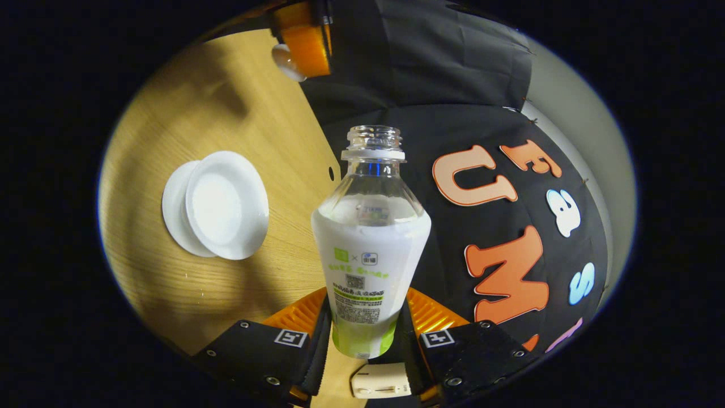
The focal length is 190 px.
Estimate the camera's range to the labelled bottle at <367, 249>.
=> About 2.8 inches.
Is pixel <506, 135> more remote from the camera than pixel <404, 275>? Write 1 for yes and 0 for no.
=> 1
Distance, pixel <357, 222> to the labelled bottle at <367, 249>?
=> About 0.5 inches.
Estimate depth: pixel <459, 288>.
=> About 17.0 inches.
